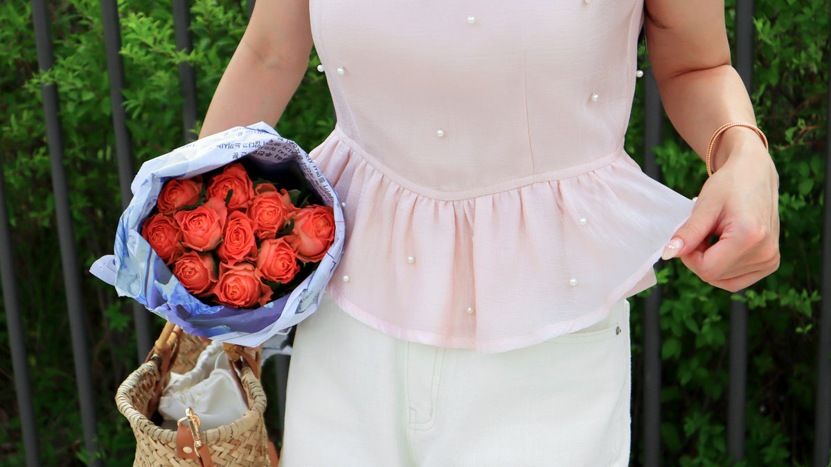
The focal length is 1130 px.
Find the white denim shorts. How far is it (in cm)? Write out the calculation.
Position in the image: (457, 400)
Opposite edges: (287, 397), (629, 400)
Apparent size = sqrt((629 - 287)**2 + (400 - 397)**2) = 342 px
Physical size ~ 35.6 cm
Depth = focal length * physical size / apparent size = 1130 * 35.6 / 342 = 117.6 cm
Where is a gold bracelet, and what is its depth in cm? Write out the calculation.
Position in the image: (722, 130)
Opposite edges: (705, 158), (755, 125)
Apparent size = sqrt((755 - 705)**2 + (158 - 125)**2) = 60 px
Physical size ~ 6.1 cm
Depth = focal length * physical size / apparent size = 1130 * 6.1 / 60 = 114.9 cm
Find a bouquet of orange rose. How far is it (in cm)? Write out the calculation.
Position in the image: (228, 237)
Opposite edges: (95, 274), (340, 204)
Apparent size = sqrt((340 - 95)**2 + (274 - 204)**2) = 255 px
Physical size ~ 25.9 cm
Depth = focal length * physical size / apparent size = 1130 * 25.9 / 255 = 114.8 cm
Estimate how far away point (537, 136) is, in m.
1.117
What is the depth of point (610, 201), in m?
1.148
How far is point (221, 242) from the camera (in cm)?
114.9
